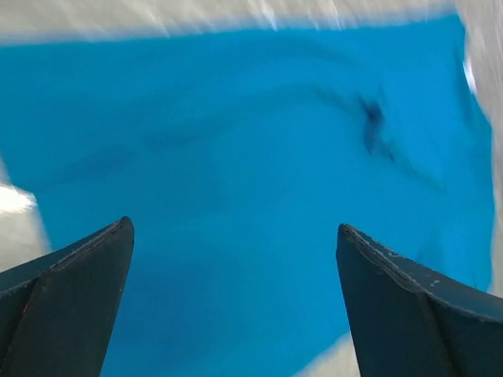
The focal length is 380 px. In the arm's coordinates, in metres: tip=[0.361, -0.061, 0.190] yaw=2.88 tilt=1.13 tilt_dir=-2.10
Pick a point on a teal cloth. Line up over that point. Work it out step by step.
Teal cloth: at (237, 141)
Spot straight below the gripper: (131, 240)
Error right in the image ≈ 0.091 m
Error up in the image ≈ 0.097 m
Image right, in the arm's axes = (cos(yaw), sin(yaw)) = (cos(2.88), sin(2.88)) = (-0.966, 0.259)
Image up, in the arm's axes = (-sin(yaw), cos(yaw)) = (-0.259, -0.966)
Move = error right * image right + error up * image up = 0.091 * (-0.966, 0.259) + 0.097 * (-0.259, -0.966) = (-0.113, -0.070) m
Goal = tip + move = (0.361, -0.061) + (-0.113, -0.070) = (0.248, -0.131) m
Distance to move = sqrt((-0.113)^2 + (-0.070)^2) = 0.133 m
Lined up before moving (within 0.02 m)? 0.133 >= 0.02, so no
